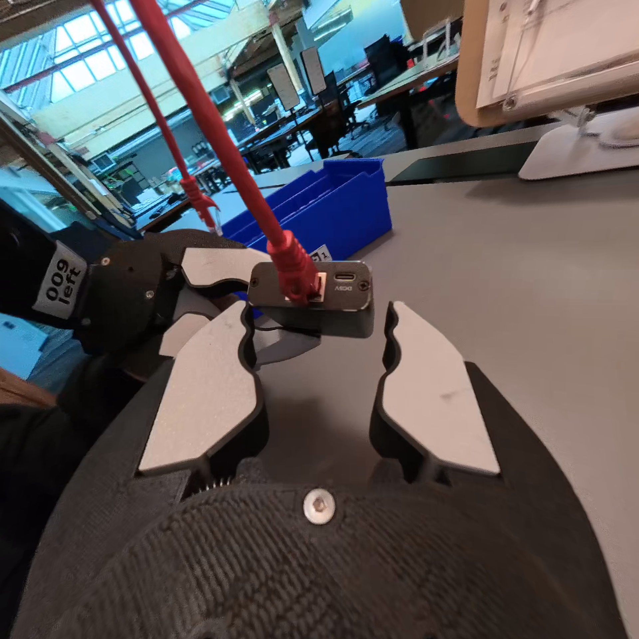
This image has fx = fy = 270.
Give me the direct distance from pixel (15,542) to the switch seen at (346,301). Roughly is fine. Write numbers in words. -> Three hundred twenty millimetres.
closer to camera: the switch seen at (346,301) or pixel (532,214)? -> The switch seen at (346,301).
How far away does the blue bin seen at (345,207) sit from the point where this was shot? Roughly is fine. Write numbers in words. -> Three hundred seventy-six millimetres.
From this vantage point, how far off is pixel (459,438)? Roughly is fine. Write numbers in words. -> Sixty-six millimetres.
